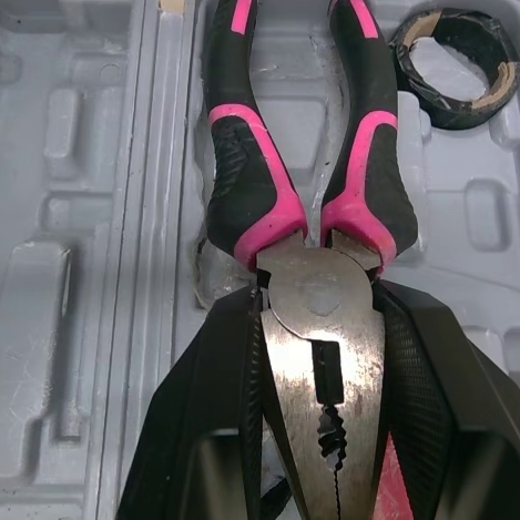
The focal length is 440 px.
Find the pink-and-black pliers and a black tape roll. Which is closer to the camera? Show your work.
Pink-and-black pliers: at (282, 217), depth ~ 9.5 cm
Black tape roll: at (457, 69), depth ~ 15.5 cm
Comparison: 9.5 < 15.5
Answer: pink-and-black pliers
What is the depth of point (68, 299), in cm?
12.6
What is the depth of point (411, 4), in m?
0.152
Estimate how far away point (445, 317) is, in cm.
7.1
